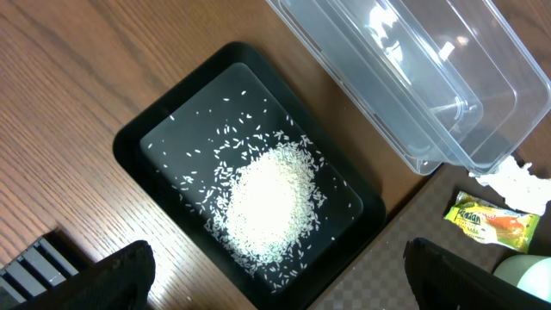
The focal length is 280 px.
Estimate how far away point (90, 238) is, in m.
0.313
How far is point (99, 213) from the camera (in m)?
0.314
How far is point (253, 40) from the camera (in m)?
0.345
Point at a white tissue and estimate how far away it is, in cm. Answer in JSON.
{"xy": [525, 189], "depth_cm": 38.3}
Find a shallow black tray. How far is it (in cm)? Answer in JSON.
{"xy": [173, 129], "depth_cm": 32.5}
